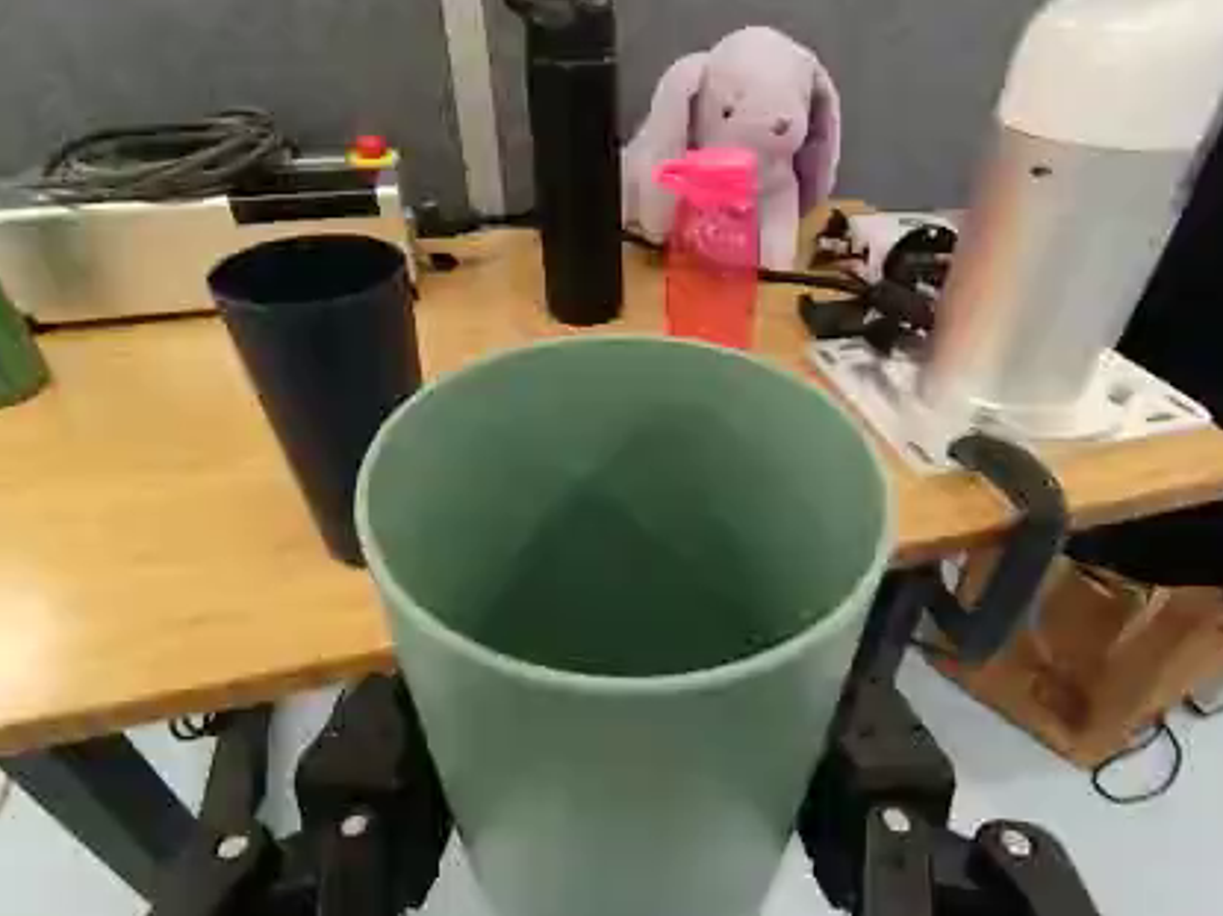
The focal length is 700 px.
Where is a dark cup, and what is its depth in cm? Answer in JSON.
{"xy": [316, 372], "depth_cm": 32.0}
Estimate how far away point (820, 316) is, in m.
0.643
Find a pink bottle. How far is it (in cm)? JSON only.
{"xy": [714, 269], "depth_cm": 49.8}
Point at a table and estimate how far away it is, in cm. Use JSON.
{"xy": [19, 581], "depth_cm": 40.2}
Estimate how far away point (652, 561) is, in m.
0.148
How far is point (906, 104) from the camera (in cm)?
91.6
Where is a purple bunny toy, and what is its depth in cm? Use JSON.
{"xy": [758, 113], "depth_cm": 62.9}
